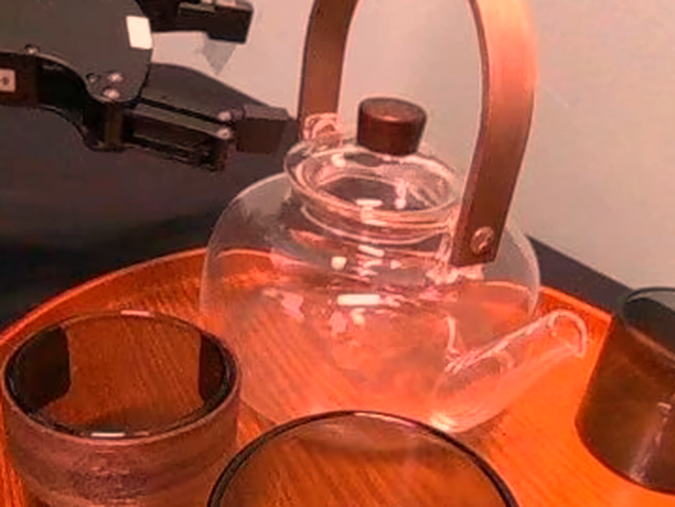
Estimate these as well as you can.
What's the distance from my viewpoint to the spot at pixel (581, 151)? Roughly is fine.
approximately 487 mm

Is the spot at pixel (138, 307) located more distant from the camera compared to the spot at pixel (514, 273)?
yes

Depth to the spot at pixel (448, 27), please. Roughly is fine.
approximately 554 mm

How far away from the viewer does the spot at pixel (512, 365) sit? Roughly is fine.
approximately 250 mm

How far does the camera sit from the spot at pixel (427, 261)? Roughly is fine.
approximately 266 mm

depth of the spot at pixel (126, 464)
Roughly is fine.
approximately 196 mm

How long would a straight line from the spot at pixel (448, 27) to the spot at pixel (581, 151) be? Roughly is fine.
approximately 141 mm

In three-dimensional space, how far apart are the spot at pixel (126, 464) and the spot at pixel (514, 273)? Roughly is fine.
approximately 165 mm

